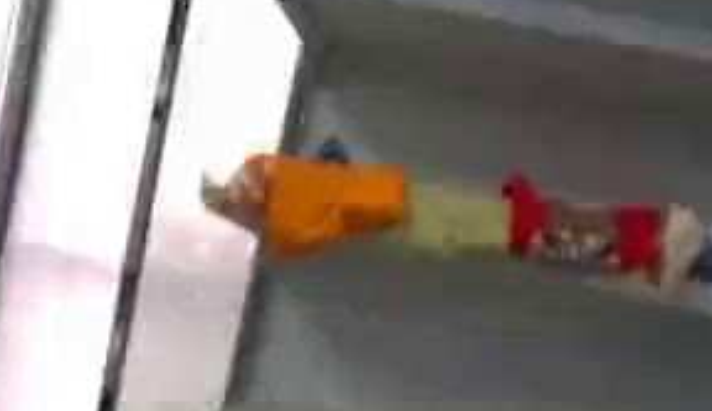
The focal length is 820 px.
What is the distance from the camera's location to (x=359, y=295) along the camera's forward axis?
59.73 inches

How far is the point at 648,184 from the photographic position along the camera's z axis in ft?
4.712

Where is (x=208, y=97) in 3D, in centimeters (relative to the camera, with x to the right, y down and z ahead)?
(-29.8, -21.8, 183.6)

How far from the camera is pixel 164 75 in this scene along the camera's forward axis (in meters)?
1.128

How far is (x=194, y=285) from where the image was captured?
1.785m

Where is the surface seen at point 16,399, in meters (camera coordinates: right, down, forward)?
(-0.755, 0.441, 1.936)

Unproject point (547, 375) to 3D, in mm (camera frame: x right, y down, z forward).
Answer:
(344, 303, 1425)

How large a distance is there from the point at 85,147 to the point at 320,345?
0.751 metres

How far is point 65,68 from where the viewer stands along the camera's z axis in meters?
1.949

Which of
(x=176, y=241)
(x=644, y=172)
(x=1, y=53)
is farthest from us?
(x=1, y=53)

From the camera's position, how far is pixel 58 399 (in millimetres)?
1906

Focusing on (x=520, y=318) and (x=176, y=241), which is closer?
(x=520, y=318)

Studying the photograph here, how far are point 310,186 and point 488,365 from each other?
0.527m

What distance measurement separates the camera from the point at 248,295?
1545mm

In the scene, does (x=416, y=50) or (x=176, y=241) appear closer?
(x=416, y=50)

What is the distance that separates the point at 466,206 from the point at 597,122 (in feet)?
1.620

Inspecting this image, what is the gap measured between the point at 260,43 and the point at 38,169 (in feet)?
1.905

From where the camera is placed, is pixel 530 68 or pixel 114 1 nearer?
pixel 530 68

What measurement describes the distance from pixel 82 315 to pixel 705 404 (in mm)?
1336

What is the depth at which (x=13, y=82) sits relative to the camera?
6.464ft

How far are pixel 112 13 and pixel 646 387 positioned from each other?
53.74 inches

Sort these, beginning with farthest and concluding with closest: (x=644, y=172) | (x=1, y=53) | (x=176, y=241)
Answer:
(x=1, y=53)
(x=176, y=241)
(x=644, y=172)

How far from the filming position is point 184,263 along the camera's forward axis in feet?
5.854
